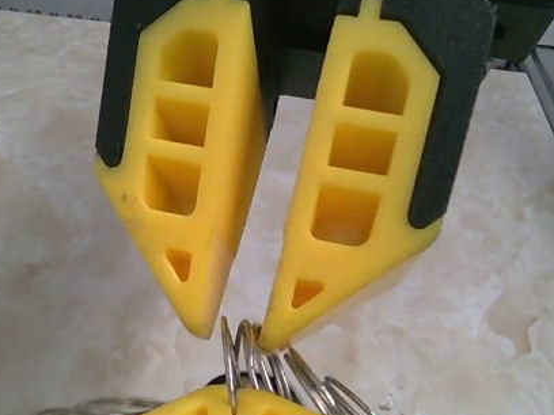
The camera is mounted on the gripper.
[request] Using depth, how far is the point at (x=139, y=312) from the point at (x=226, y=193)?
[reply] 217 mm
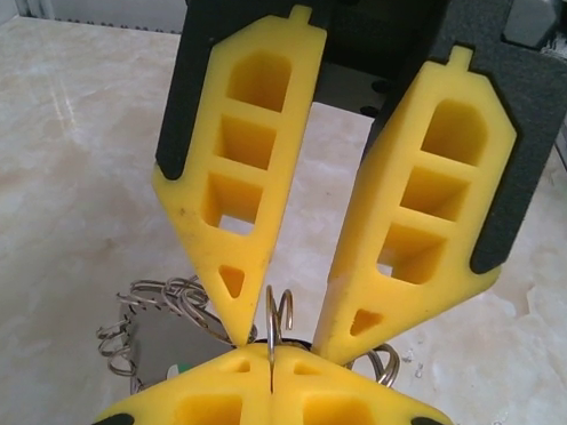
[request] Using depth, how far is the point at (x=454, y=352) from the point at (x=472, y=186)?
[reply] 222 mm
